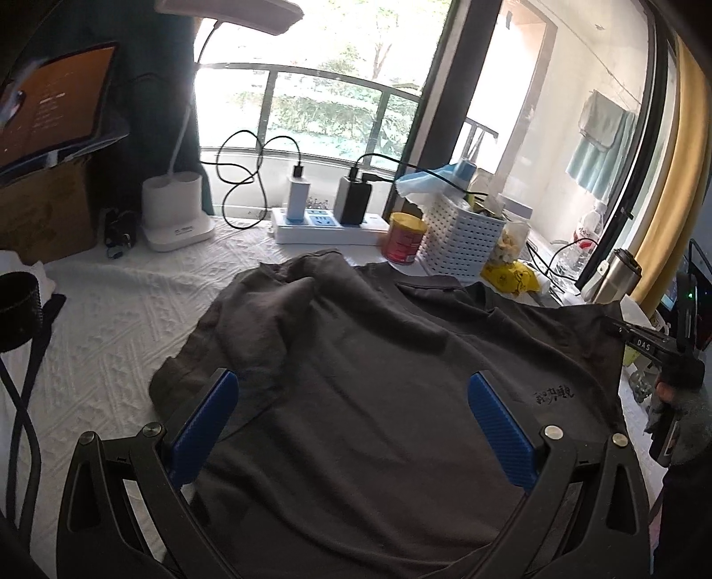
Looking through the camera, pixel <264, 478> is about 13.8 centimeters away.
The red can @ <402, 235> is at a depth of 37.9 centimeters.
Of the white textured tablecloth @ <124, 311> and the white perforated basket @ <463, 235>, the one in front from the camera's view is the white textured tablecloth.
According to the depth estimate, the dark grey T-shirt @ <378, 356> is 25.1 centimeters from the camera.
